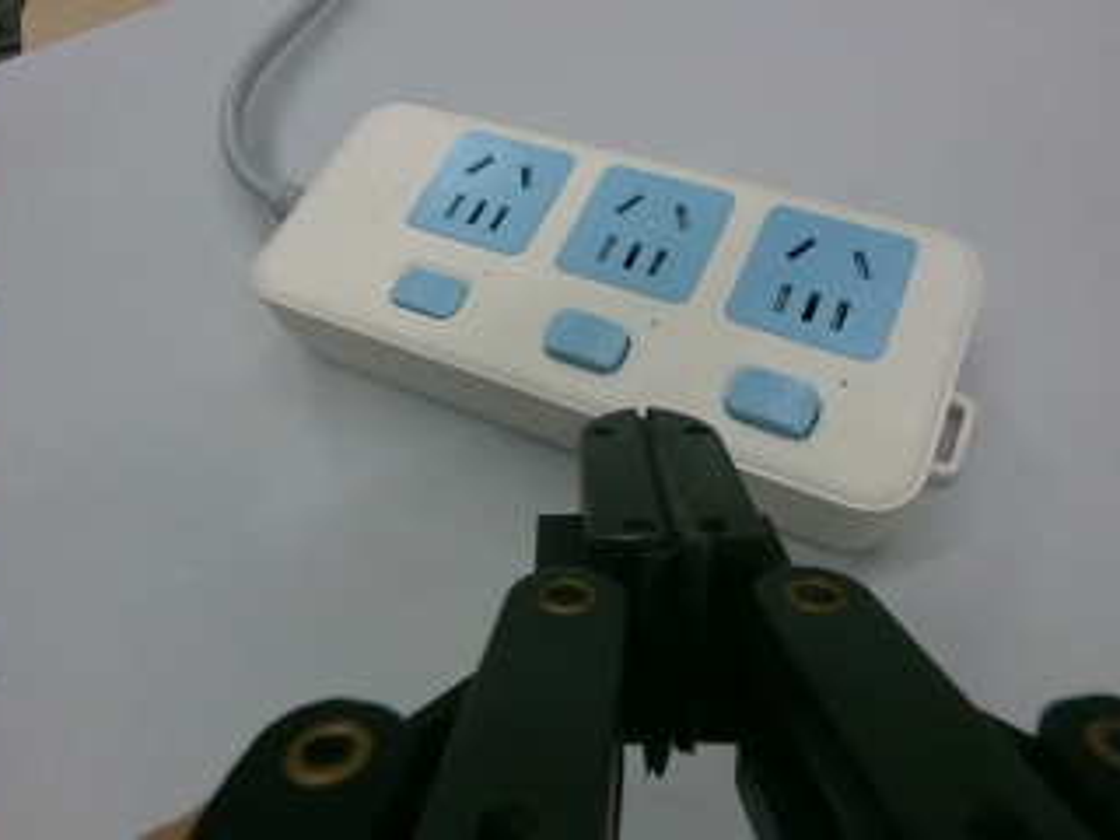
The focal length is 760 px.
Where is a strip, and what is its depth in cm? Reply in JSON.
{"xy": [628, 299], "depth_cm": 17.1}
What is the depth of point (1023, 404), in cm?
18.1
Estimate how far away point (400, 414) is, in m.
0.20
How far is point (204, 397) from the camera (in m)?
0.21
